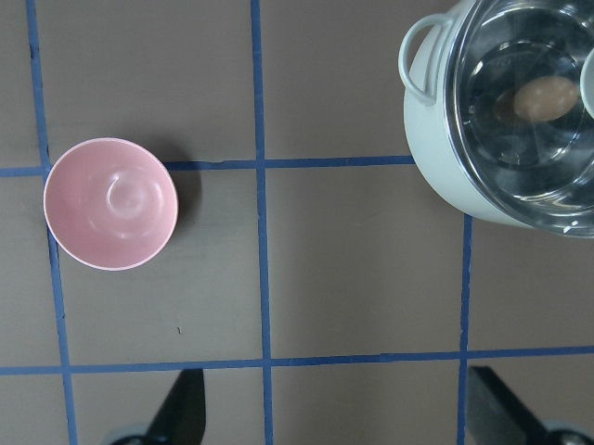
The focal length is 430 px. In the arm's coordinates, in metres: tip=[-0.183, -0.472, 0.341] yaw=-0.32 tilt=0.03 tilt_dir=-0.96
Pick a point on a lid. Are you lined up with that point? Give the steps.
Lid: at (521, 122)
Going straight down, the gripper lands at: (304, 238)
Error right in the image ≈ 0.226 m
Error up in the image ≈ 0.125 m
Image right, in the arm's axes = (cos(yaw), sin(yaw)) = (cos(-0.32), sin(-0.32)) = (0.949, -0.315)
Image up, in the arm's axes = (-sin(yaw), cos(yaw)) = (0.315, 0.949)
Move = error right · image right + error up · image up = 0.226 · (0.949, -0.315) + 0.125 · (0.315, 0.949) = (0.254, 0.047) m
New position = tip + move = (-0.183, -0.472) + (0.254, 0.047) = (0.071, -0.425) m
Distance to move = √(0.254² + 0.047²) = 0.258 m
Lined up (within 0.02 m)? 0.258 ≥ 0.02, so no
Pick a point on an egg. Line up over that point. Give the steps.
Egg: at (548, 97)
Going straight down, the gripper lands at: (304, 238)
Error right in the image ≈ 0.233 m
Error up in the image ≈ 0.146 m
Image right, in the arm's axes = (cos(yaw), sin(yaw)) = (cos(-0.32), sin(-0.32)) = (0.949, -0.315)
Image up, in the arm's axes = (-sin(yaw), cos(yaw)) = (0.315, 0.949)
Move = error right · image right + error up · image up = 0.233 · (0.949, -0.315) + 0.146 · (0.315, 0.949) = (0.267, 0.065) m
New position = tip + move = (-0.183, -0.472) + (0.267, 0.065) = (0.084, -0.407) m
Distance to move = √(0.267² + 0.065²) = 0.275 m
Lined up before the move (within 0.02 m)? 0.275 ≥ 0.02, so no
